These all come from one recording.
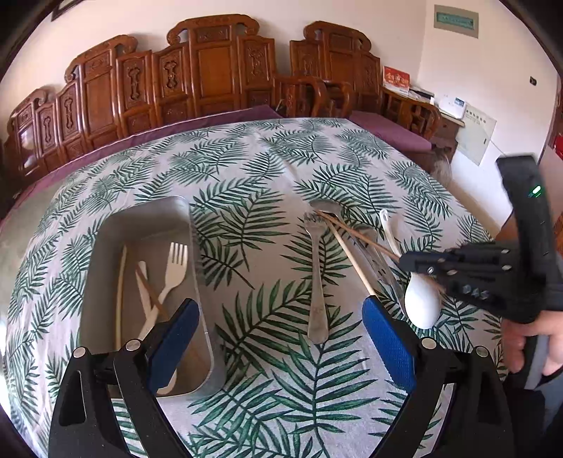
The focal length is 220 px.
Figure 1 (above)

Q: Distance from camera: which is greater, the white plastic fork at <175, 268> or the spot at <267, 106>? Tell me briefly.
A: The spot at <267, 106> is more distant.
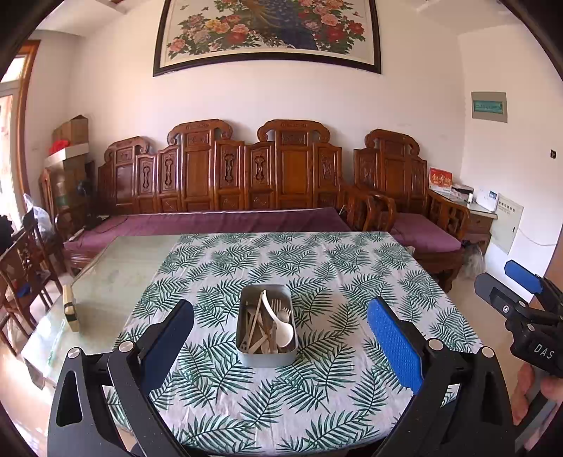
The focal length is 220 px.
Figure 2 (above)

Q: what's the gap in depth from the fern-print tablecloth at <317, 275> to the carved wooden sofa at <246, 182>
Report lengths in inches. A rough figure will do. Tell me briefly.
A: Roughly 32 inches farther from the camera.
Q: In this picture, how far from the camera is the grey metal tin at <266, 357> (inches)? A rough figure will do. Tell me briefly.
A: That's 14 inches.
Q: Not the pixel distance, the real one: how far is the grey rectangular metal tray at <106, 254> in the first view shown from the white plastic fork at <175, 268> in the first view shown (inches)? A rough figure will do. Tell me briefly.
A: I'd say 4 inches.
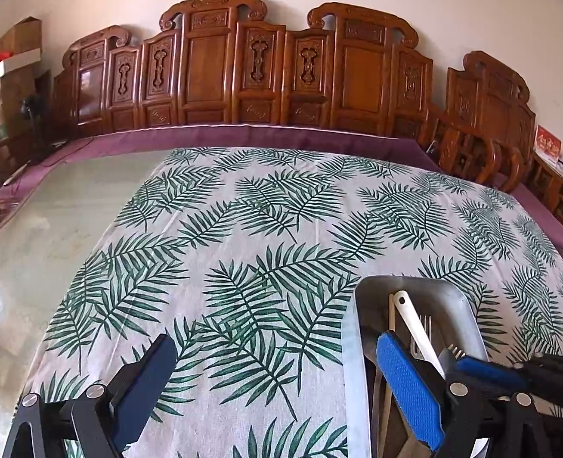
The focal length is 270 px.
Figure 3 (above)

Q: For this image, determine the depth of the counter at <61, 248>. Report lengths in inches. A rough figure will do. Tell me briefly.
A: I'd estimate 12 inches.
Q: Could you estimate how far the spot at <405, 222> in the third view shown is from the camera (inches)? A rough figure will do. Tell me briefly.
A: The depth is 15 inches.
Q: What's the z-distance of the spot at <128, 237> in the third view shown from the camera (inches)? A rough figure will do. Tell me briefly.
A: It's 13 inches away.
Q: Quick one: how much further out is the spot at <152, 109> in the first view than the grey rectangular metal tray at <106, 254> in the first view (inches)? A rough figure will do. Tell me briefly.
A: It's 27 inches deeper.
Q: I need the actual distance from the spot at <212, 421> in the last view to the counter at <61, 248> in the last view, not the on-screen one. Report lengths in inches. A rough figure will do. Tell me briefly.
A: approx 13 inches
